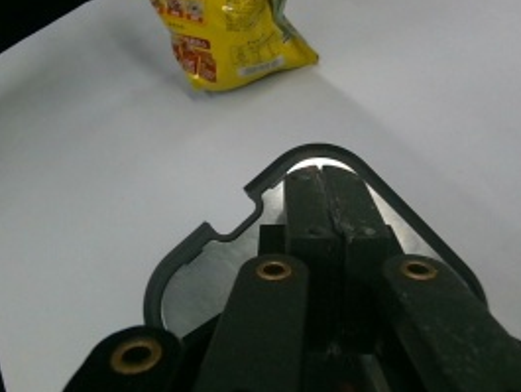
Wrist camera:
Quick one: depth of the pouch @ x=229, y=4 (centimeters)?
The camera is 25.5 cm from the pouch @ x=229, y=4.
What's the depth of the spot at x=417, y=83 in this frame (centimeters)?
Around 27.5 cm.
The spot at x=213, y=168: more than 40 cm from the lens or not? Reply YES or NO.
NO
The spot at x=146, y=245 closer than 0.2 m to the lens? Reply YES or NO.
NO
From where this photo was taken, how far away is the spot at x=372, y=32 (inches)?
About 12.4 in.
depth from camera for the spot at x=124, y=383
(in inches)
I'd estimate 2.1 in.
